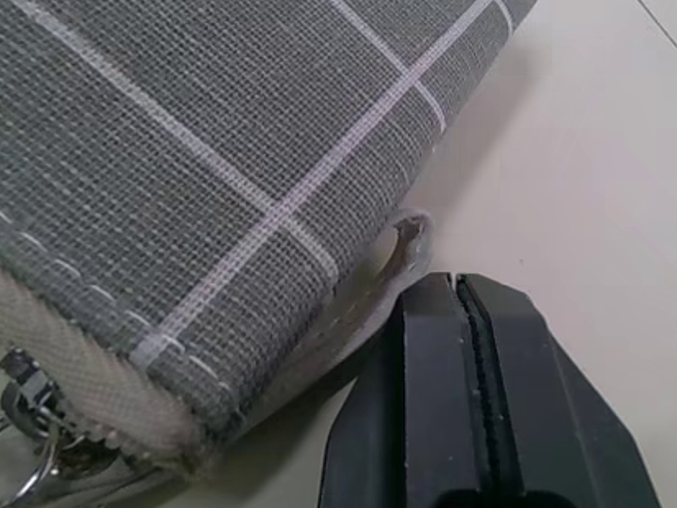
What's the depth to the point at (436, 64)? Answer in cm. Round it.
~11 cm
Need depth of the point at (110, 220) from the camera. Answer in cm. Round it.
~7 cm
How far back from the lens is the point at (217, 328)? Answer in cm. Round it.
~7 cm
If I'm looking through this camera, how far away is the point at (33, 81)? Answer in cm. Round it.
~8 cm
Checking: how far is the point at (359, 420) from my camera right now? Answer in cm. Round it.
~6 cm
